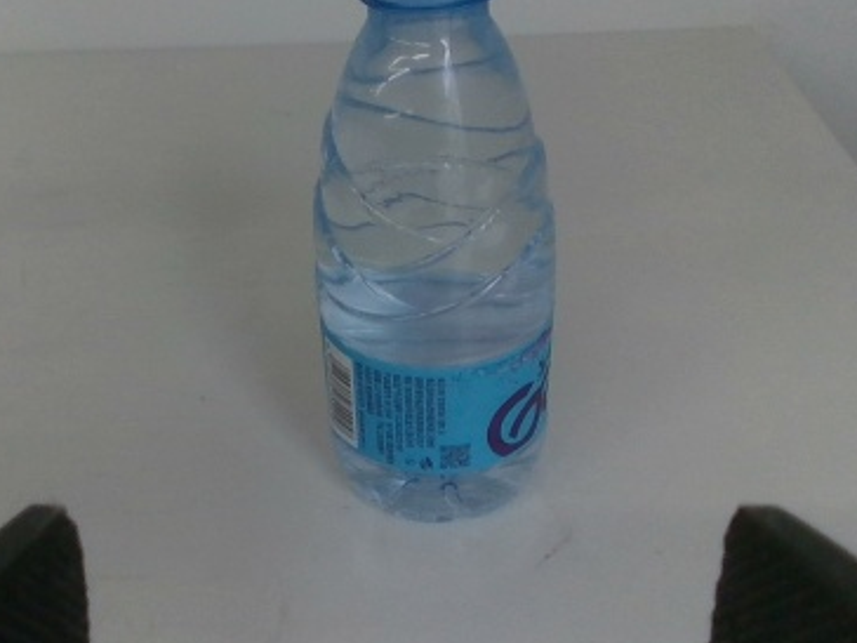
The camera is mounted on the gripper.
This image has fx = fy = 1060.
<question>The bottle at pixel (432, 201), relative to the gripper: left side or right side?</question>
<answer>Right.</answer>
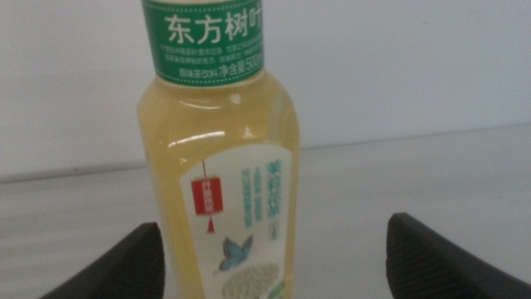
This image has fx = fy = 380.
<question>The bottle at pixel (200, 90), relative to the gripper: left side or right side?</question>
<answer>Left.</answer>
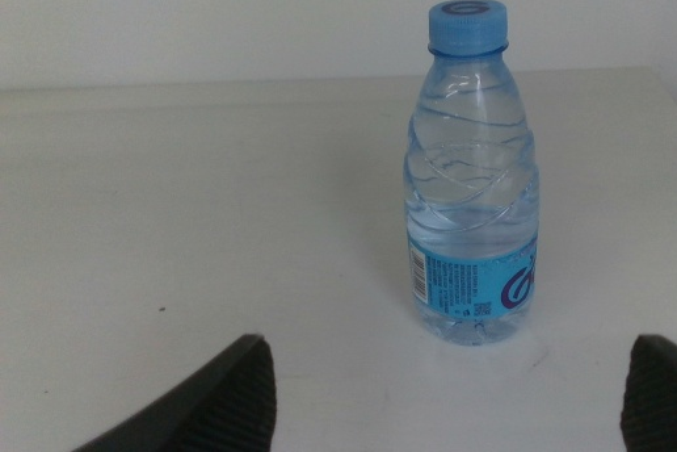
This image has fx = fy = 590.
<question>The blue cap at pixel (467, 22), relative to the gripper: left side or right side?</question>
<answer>Right.</answer>
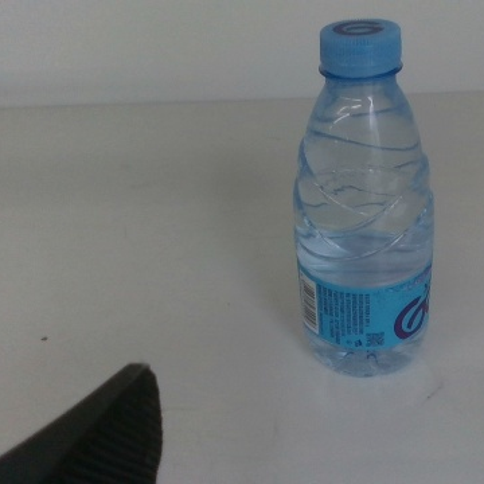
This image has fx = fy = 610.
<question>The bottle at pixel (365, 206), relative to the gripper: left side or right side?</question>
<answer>Right.</answer>
